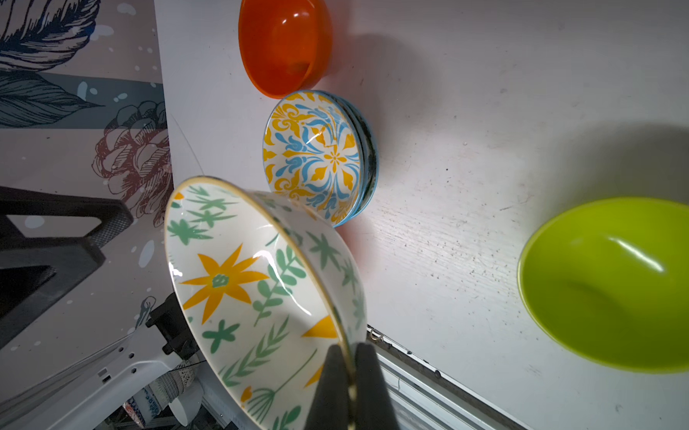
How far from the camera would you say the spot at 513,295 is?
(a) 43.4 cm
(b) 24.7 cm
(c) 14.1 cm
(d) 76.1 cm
(b)
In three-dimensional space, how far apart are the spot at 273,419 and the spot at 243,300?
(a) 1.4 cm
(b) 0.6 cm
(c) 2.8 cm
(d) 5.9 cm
(d)
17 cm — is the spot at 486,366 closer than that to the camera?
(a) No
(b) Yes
(a)
